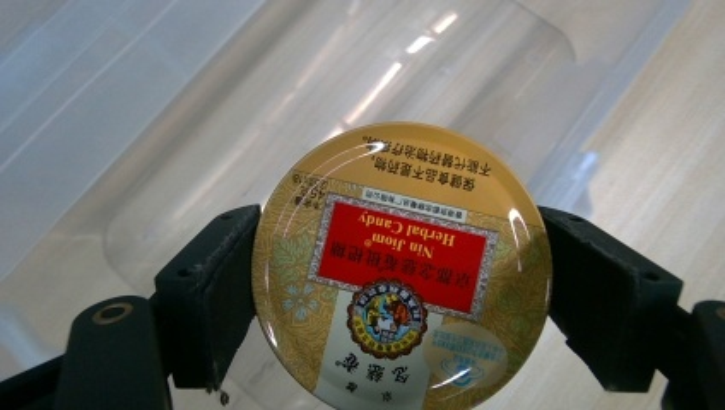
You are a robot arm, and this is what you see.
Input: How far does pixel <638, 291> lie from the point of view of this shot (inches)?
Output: 2.6 inches or so.
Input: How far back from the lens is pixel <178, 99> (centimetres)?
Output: It's roughly 24.8 centimetres from the lens.
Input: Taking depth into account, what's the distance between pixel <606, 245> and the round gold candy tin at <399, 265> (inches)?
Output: roughly 1.7 inches
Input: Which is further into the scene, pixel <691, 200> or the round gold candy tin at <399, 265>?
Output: Pixel <691, 200> is further.
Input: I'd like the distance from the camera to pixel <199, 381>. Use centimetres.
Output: The depth is 6.9 centimetres.
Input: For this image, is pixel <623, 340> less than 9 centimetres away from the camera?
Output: Yes.
